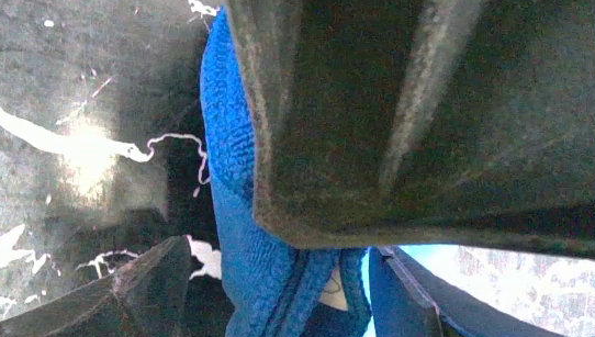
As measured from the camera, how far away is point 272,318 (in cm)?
11.1

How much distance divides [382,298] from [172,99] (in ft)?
0.332

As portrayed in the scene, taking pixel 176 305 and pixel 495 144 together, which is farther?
pixel 176 305

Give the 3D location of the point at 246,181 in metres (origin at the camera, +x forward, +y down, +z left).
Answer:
(0.103, 0.003, 0.011)

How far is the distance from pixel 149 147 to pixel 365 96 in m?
0.121

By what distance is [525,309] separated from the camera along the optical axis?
27.9 cm

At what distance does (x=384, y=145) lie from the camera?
67mm

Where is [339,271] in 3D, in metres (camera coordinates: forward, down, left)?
(0.110, 0.024, -0.010)

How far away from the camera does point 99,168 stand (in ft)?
0.525

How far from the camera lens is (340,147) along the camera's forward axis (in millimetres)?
73

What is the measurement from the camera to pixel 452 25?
4.9 centimetres

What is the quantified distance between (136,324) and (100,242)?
70 millimetres

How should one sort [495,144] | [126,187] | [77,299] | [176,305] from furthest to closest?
[126,187], [176,305], [77,299], [495,144]

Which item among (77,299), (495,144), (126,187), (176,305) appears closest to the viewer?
(495,144)

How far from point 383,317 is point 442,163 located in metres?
0.069

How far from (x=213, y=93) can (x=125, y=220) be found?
0.239 feet

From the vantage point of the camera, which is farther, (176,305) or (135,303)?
(176,305)

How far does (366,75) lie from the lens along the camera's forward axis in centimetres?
6.2

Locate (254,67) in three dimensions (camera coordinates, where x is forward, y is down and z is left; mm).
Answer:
(62, -13, 6)

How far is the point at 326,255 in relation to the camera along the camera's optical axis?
10.3cm

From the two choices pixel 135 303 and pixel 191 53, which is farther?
pixel 191 53

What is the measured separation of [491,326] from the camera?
7.3cm

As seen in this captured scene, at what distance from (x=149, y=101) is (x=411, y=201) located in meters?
0.122
